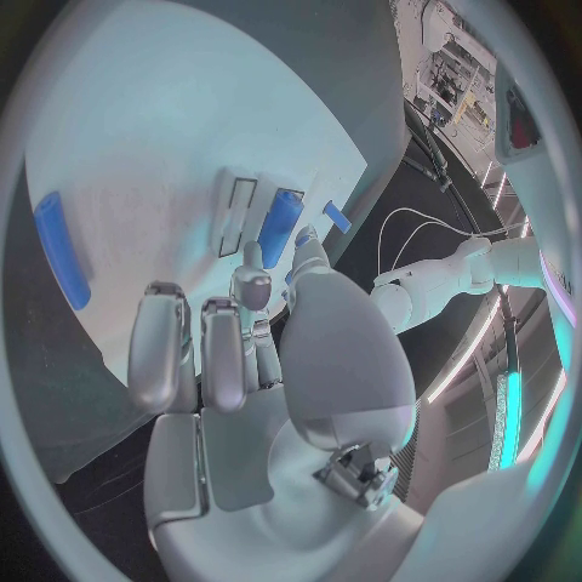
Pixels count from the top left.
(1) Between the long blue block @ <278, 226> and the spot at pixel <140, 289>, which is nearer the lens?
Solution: spot at pixel <140, 289>
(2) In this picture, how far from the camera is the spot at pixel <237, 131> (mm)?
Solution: 79
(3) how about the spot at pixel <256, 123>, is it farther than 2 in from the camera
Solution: yes
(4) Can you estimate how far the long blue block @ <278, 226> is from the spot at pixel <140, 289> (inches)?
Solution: 4.5
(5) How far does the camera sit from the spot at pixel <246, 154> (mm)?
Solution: 95
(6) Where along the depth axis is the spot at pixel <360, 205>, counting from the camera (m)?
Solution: 0.410
